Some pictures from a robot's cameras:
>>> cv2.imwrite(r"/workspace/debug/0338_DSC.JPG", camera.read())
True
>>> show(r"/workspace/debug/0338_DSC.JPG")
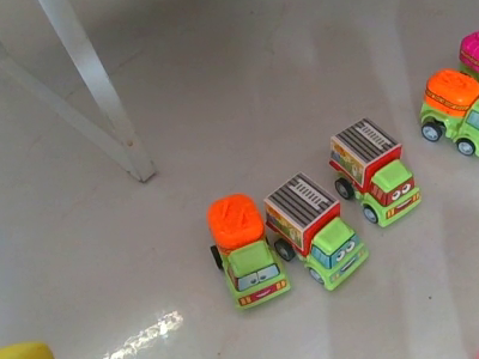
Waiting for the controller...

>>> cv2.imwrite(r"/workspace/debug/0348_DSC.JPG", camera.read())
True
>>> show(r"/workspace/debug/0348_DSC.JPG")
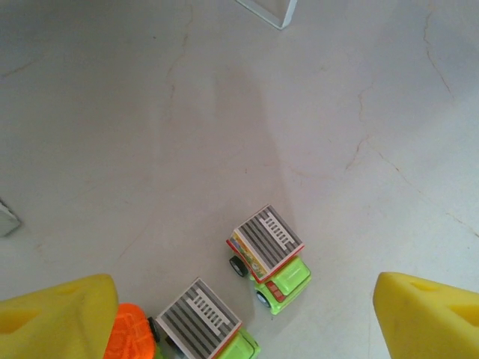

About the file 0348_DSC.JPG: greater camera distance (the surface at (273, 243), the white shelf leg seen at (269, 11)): The white shelf leg seen at (269, 11).
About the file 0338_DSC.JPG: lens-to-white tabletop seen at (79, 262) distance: 27.4cm.
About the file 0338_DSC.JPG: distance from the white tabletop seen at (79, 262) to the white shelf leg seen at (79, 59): 11.3cm.
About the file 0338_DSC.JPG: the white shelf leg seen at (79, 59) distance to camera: 23.4cm.
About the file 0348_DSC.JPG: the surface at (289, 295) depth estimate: 15.4cm.
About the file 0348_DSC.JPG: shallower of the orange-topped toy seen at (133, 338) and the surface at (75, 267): The orange-topped toy seen at (133, 338).
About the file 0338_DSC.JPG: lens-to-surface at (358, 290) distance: 23.4cm.
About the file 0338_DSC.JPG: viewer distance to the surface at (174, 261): 26.4cm.
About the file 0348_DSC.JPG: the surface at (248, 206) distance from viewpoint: 19.7cm.
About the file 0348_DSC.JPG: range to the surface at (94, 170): 19.1cm.
